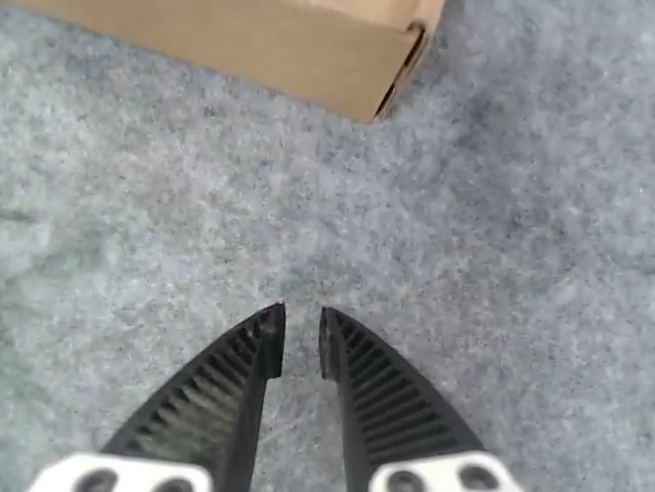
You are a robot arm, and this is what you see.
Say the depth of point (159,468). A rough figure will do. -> 0.07 m
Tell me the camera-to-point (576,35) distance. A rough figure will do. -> 0.18 m
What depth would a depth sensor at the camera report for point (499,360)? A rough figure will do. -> 0.16 m
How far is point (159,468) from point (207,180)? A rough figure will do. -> 0.10 m
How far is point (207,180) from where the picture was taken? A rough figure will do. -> 0.15 m
